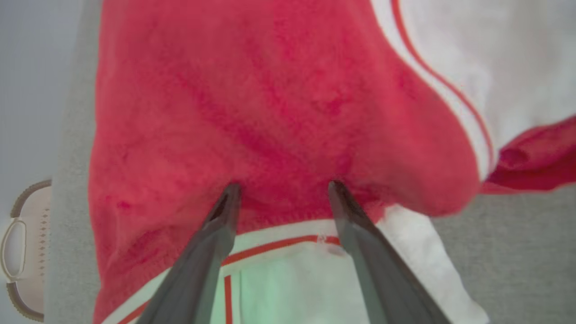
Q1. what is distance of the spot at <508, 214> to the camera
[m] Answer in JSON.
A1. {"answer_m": 0.12}

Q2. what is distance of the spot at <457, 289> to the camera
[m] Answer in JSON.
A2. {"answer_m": 0.11}

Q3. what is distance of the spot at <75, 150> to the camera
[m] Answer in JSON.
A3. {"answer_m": 0.16}

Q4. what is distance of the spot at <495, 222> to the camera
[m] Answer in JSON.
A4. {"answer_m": 0.12}

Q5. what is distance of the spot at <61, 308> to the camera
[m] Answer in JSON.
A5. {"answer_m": 0.14}

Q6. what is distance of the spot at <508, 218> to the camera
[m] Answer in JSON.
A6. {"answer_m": 0.12}

